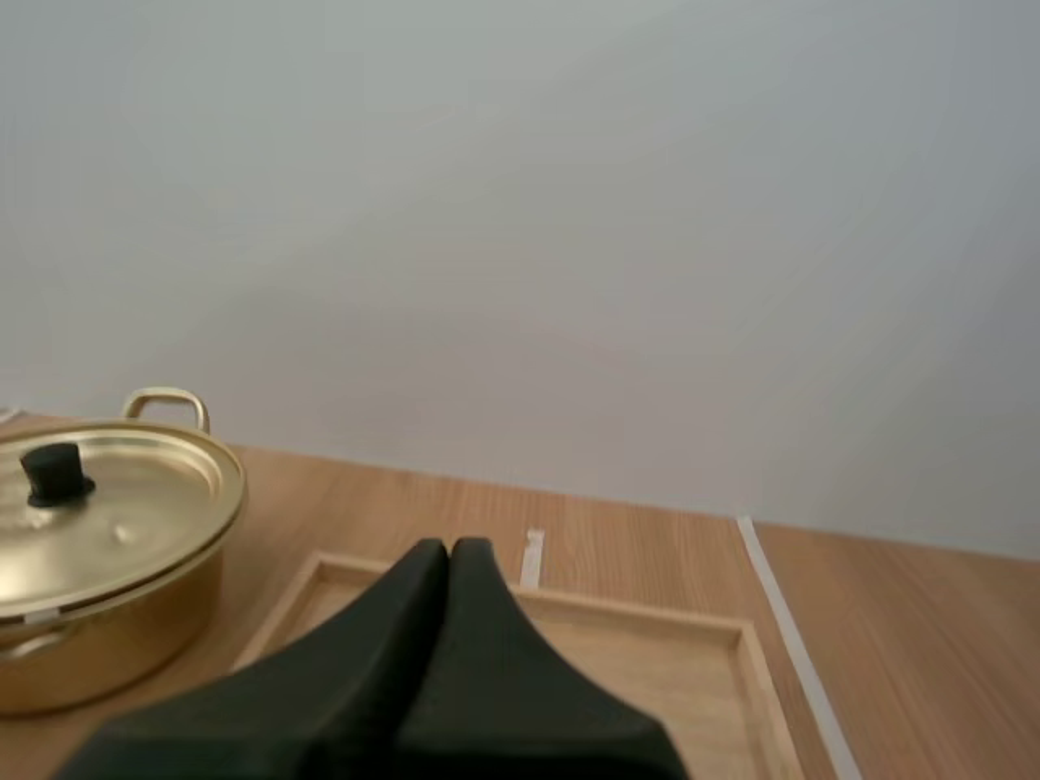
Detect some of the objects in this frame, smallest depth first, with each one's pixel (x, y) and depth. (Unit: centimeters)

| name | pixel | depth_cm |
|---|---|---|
| gold metal pot | [112, 533] | 29.1 |
| wooden tray | [709, 680] | 33.5 |

